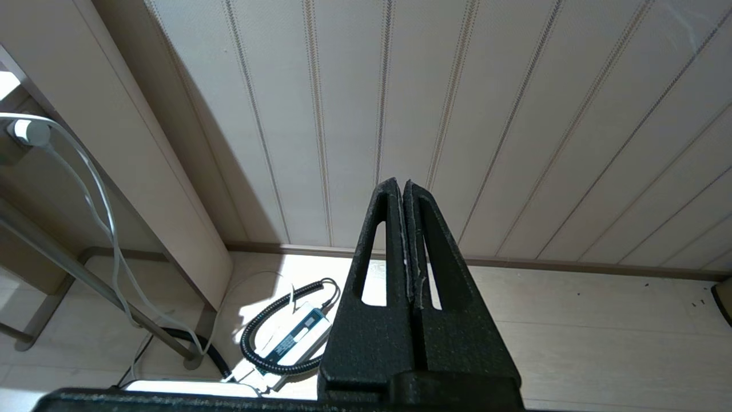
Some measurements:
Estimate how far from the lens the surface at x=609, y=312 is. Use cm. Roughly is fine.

105cm.

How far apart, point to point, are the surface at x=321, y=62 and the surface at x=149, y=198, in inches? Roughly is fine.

16in.

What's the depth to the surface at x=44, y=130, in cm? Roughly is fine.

46cm.

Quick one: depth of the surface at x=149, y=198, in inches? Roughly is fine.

27in.

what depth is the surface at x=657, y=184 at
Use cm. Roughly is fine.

81cm.

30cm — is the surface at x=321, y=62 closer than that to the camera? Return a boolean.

False

